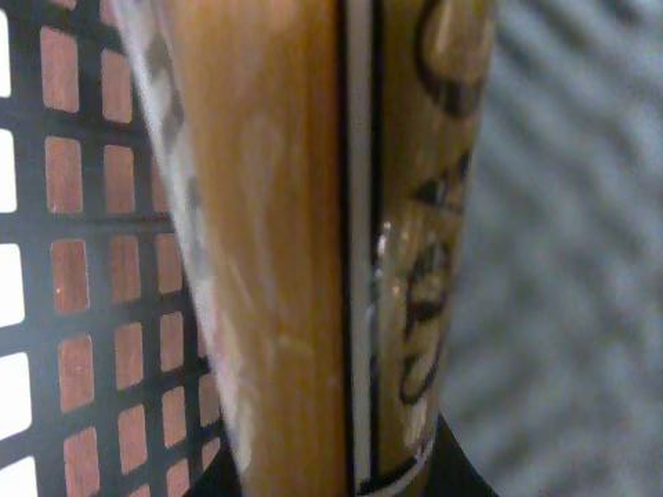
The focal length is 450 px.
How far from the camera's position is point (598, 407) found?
0.624ft

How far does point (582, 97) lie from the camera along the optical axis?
18.3 centimetres

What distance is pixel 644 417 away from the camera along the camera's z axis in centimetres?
18.4

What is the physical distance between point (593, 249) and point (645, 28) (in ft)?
0.30

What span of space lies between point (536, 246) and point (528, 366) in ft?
0.18

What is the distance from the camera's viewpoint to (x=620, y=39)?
176 millimetres

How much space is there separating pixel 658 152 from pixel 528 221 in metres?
0.06

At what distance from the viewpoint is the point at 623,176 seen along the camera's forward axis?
7.06 inches

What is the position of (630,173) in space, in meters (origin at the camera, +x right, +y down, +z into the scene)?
(0.124, -0.031, 0.179)

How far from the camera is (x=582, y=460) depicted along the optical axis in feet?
0.64

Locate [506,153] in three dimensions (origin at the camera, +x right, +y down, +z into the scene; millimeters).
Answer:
(78, -42, 196)

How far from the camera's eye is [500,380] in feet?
0.67

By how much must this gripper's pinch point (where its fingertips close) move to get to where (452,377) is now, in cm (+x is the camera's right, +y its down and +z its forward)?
(5.5, 2.8, 11.8)

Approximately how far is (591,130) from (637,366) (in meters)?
0.10

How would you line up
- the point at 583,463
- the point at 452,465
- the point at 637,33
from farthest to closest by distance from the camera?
1. the point at 583,463
2. the point at 637,33
3. the point at 452,465

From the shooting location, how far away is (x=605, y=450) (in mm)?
191

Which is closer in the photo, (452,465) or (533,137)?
(452,465)

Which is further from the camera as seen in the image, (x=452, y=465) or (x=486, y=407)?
(x=486, y=407)

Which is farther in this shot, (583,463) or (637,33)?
(583,463)

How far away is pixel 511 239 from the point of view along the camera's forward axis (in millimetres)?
198

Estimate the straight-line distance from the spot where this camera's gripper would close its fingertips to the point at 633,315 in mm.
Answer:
152

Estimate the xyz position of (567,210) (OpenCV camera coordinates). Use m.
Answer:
(0.102, -0.016, 0.188)

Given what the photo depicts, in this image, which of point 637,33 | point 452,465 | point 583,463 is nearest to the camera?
point 452,465

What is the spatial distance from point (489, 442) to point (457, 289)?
75 millimetres

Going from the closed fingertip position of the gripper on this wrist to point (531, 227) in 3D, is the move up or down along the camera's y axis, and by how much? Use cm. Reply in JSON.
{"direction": "up", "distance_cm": 4.3}

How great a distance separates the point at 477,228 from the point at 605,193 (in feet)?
0.18

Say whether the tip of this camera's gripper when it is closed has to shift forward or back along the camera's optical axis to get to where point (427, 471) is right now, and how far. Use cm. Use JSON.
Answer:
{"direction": "back", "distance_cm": 3.3}
